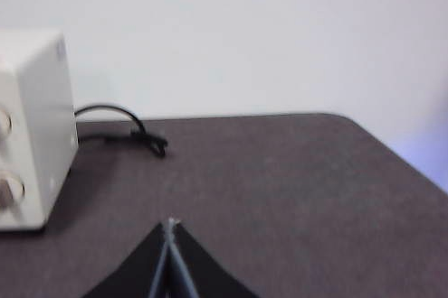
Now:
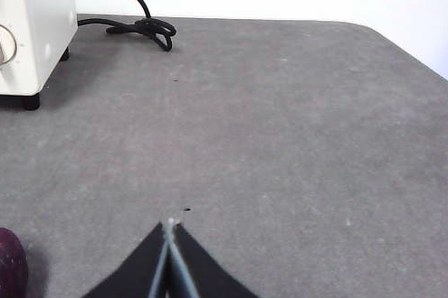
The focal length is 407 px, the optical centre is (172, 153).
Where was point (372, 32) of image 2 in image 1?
[350, 122]
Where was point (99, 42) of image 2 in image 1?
[98, 153]
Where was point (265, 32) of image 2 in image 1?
[251, 129]
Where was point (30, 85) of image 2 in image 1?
[37, 220]
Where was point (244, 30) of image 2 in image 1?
[231, 128]
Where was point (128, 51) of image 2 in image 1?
[126, 161]
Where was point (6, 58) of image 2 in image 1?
[15, 201]
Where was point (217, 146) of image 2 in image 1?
hidden
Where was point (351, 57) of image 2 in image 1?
[331, 153]
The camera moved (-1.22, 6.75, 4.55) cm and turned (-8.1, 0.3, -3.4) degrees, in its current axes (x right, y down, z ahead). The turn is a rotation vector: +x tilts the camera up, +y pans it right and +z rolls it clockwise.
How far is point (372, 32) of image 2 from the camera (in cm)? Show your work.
In image 1: (350, 122)
Lens distortion: small
Corrected for the turn = (350, 122) rotated by (8.1, -0.3, 3.4) degrees = (354, 74)
Disparity in y = 74 − 32 = 42 px
Pixels from centre = 74 − 153 = -79 px
Depth = (focal length × move down − pixels from centre × move ahead) ÷ disparity = (407 × 6.75 − (-79) × 4.55) ÷ 42 = (2747.25 − (-359.45)) ÷ 42 = 3106.7 ÷ 42 = 74.0 cm
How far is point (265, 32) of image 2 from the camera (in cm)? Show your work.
In image 1: (251, 129)
Lens distortion: small
Corrected for the turn = (251, 129) rotated by (8.1, -0.3, 3.4) degrees = (253, 75)
Disparity in y = 75 − 32 = 43 px
Pixels from centre = 75 − 153 = -78 px
Depth = (focal length × move down − pixels from centre × move ahead) ÷ disparity = (407 × 6.75 − (-78) × 4.55) ÷ 43 = (2747.25 − (-354.9)) ÷ 43 = 3102.15 ÷ 43 = 72.1 cm
